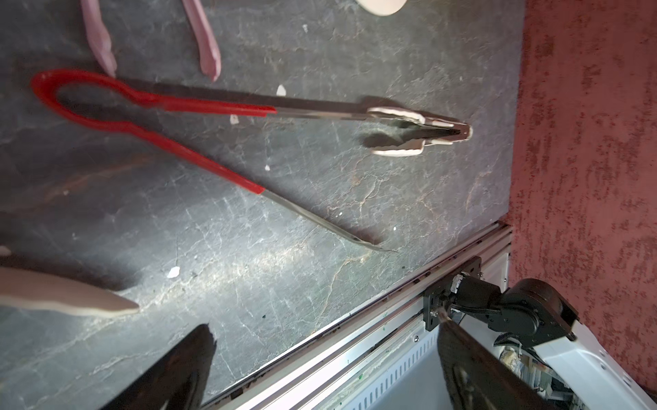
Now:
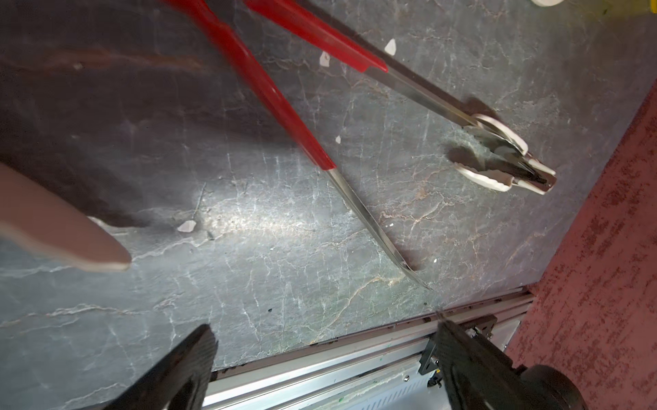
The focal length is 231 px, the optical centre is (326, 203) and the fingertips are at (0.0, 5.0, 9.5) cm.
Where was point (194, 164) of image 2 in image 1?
[164, 225]
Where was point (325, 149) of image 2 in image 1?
[257, 179]
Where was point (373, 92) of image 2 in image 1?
[280, 125]
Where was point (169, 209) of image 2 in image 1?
[156, 264]
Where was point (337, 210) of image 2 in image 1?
[289, 219]
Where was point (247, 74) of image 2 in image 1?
[178, 153]
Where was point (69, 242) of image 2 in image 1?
[92, 302]
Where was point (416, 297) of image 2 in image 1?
[392, 264]
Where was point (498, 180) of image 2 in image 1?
[407, 148]
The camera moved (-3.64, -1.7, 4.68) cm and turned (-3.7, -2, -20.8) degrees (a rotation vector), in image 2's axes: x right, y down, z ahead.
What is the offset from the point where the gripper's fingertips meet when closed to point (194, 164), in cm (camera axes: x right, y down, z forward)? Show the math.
Match in image 1: (164, 225)
Lens distortion: small
Without the rotation = (164, 225) rotated by (3.7, 2, 20.8) degrees = (180, 154)
Parallax in x = 180 - 194 = -14 px
Pixels from centre = 180 - 326 = -146 px
Depth = (focal length * move right - pixels from centre * move ahead) / parallax = (231 * (-3.64) - (-146) * 4.68) / (-14) = (-840.84 - (-683.28)) / (-14) = -157.56 / (-14) = 11.3 cm
Right of the camera = (x - centre x) * depth / focal length = (194 - 326) * 11.3 / 231 = -6.5 cm
Down from the camera = (y - centre y) * depth / focal length = (164 - 203) * 11.3 / 231 = -1.9 cm
From the fingertips = (right, down, depth) - fingertips = (-6.5, -1.9, 11.3) - (0.0, 5.0, 9.5) = (-6.5, -6.9, 1.8) cm
Between the fingers? no
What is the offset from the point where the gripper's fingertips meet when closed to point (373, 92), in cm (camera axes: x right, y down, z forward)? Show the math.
Match in image 1: (280, 125)
Lens distortion: small
Without the rotation = (280, 125) rotated by (3.7, 2, 20.8) degrees = (321, 98)
Parallax in x = 321 - 373 = -52 px
Pixels from centre = 321 - 326 = -5 px
Depth = (focal length * move right - pixels from centre * move ahead) / parallax = (231 * (-3.64) - (-5) * 4.68) / (-52) = (-840.84 - (-23.4)) / (-52) = -817.44 / (-52) = 15.7 cm
Right of the camera ~ 3.2 cm
Down from the camera ~ -7.1 cm
From the fingertips = (right, down, depth) - fingertips = (3.2, -7.1, 15.7) - (0.0, 5.0, 9.5) = (3.2, -12.1, 6.2) cm
Between the fingers? no
